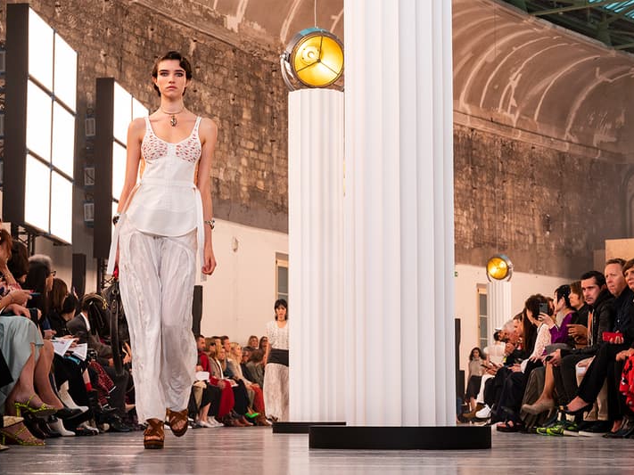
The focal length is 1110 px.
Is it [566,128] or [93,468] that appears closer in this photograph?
[93,468]

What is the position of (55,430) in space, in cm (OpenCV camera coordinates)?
(-156, 115, 664)

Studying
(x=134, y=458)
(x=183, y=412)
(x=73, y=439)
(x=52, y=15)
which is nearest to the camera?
(x=134, y=458)

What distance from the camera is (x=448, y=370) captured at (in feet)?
14.4

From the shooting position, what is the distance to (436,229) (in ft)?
14.5

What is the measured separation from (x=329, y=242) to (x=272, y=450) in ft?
10.4

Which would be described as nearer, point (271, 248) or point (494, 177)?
point (271, 248)

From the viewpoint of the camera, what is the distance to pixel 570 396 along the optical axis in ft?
26.0

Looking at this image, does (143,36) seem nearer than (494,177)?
Yes

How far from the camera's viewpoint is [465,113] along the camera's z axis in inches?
938

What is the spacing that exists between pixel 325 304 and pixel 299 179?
0.88 m

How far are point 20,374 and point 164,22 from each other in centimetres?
1188

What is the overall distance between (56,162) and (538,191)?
15.5m

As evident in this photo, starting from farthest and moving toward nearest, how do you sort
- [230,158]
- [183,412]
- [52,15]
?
[230,158] > [52,15] > [183,412]

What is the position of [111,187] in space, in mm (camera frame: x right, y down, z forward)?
(-2464, -600, 13378)

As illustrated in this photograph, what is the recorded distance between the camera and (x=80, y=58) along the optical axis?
14494mm

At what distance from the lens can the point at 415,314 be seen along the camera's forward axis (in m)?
4.34

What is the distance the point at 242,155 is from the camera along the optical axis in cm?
1820

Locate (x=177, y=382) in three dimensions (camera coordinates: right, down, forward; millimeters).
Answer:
(-580, 606, 4639)

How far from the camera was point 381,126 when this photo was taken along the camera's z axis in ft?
14.6

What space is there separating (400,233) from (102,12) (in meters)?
11.7

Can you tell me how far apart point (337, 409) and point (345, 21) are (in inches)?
140

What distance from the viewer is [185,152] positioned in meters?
4.78
